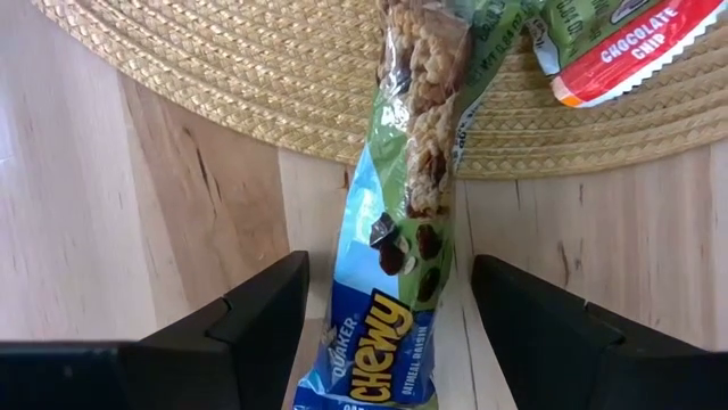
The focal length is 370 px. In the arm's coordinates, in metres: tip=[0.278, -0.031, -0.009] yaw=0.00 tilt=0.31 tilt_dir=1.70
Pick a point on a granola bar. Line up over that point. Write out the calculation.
Granola bar: pixel (398, 229)
Spot straight below the gripper: (401, 272)
Offset right in the image ≈ -0.002 m
Offset up in the image ≈ 0.015 m
Image right, in the arm's axes = (cos(yaw), sin(yaw)) = (cos(0.00), sin(0.00)) = (1.000, 0.000)
Image up, in the arm's axes = (-sin(yaw), cos(yaw)) = (0.000, 1.000)
Move = offset right × image right + offset up × image up = -0.002 × (1.000, 0.000) + 0.015 × (0.000, 1.000) = (-0.002, 0.015) m
New position = tip + move = (0.278, -0.031) + (-0.002, 0.015) = (0.276, -0.016) m
Length of the move = √((-0.002)² + 0.015²) = 0.015 m
Lined up before the move (within 0.02 m)? 0.015 < 0.02, so yes
